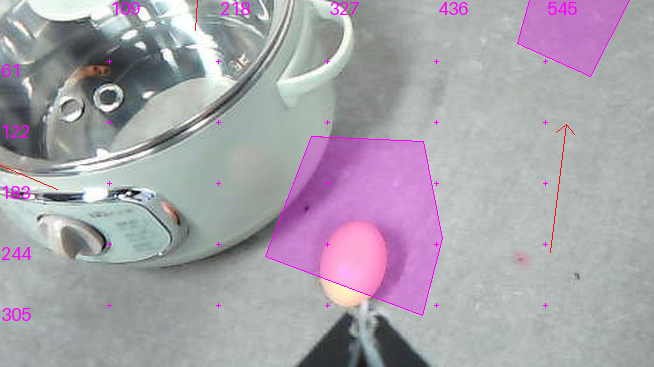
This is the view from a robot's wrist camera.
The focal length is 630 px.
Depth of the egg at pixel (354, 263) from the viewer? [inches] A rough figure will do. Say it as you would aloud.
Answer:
sixteen inches
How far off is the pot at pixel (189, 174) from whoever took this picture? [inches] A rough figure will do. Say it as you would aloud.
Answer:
fourteen inches
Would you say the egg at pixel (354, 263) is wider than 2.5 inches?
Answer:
no
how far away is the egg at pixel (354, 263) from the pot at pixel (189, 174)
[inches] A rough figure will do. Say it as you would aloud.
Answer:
four inches
